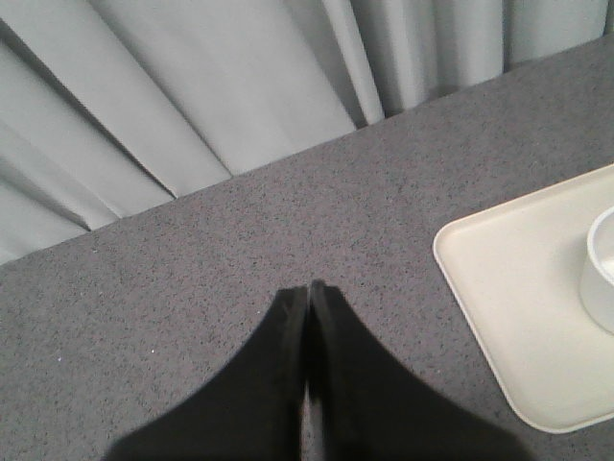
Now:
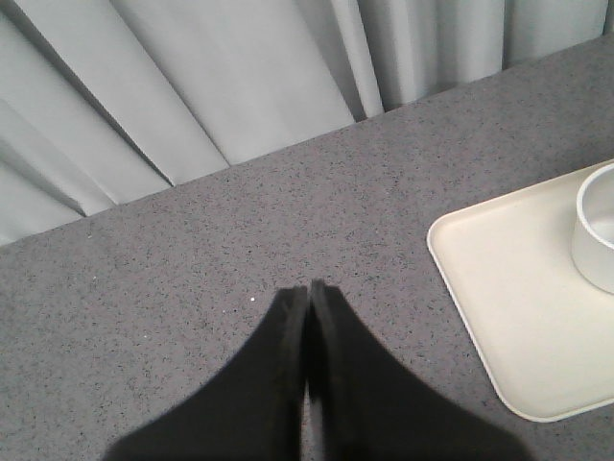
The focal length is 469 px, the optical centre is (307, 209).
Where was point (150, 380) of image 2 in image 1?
[159, 395]
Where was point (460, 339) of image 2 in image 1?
[469, 349]
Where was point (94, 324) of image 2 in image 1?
[102, 339]
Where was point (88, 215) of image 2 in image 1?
[93, 230]
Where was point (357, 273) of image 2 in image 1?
[363, 283]
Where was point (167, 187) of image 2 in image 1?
[170, 200]
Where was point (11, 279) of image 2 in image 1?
[18, 296]
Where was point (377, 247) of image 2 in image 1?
[383, 256]
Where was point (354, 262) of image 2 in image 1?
[360, 272]
